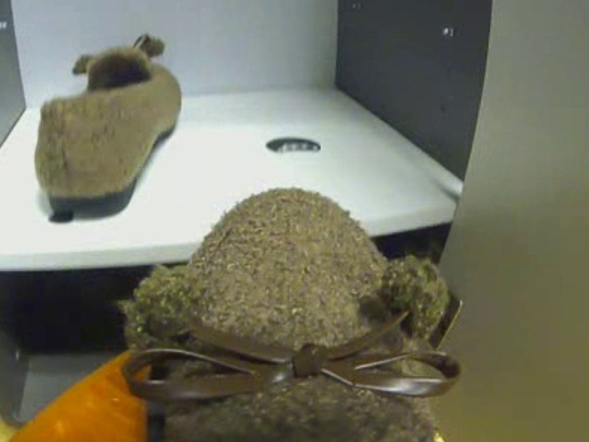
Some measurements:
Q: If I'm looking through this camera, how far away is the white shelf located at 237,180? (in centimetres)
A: 34 cm or so.
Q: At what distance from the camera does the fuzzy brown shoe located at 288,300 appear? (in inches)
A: That's 5 in.
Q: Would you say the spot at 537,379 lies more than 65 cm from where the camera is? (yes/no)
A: no
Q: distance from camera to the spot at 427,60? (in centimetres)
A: I'd estimate 35 cm.
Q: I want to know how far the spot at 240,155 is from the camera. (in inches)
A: I'd estimate 15 in.
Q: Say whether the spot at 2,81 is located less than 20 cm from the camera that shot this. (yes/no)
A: no
